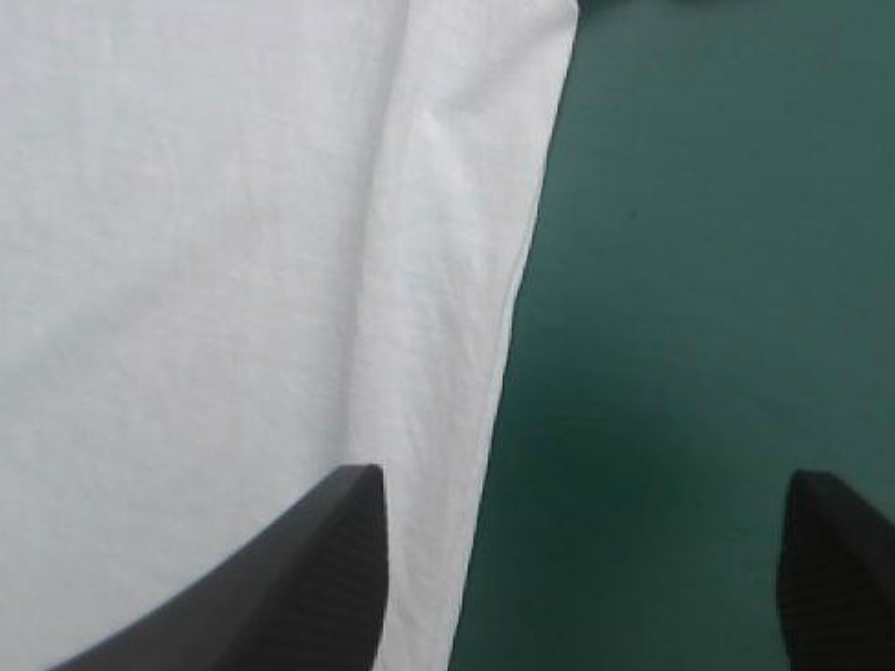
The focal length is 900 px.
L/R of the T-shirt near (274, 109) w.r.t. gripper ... left
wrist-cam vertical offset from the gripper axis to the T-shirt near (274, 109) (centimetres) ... 3.6 up
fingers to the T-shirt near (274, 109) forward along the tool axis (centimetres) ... 12.9
